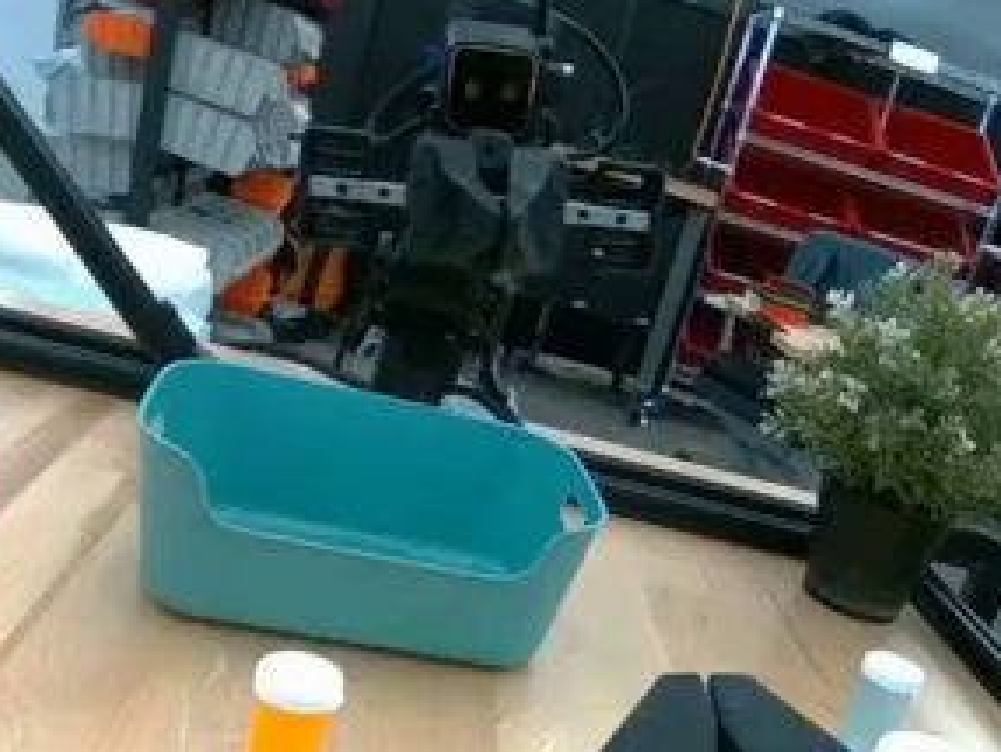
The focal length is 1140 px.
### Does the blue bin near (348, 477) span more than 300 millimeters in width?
No

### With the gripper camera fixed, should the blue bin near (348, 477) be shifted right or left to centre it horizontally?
Right

